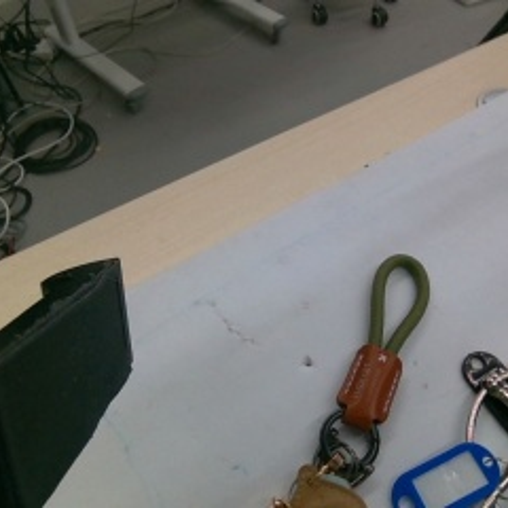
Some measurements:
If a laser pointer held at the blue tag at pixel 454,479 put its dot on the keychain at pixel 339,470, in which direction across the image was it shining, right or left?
Left.
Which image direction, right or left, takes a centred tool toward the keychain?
Right.
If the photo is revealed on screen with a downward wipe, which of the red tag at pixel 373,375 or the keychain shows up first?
The red tag.
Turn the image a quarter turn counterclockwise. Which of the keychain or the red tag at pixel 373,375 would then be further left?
The red tag.
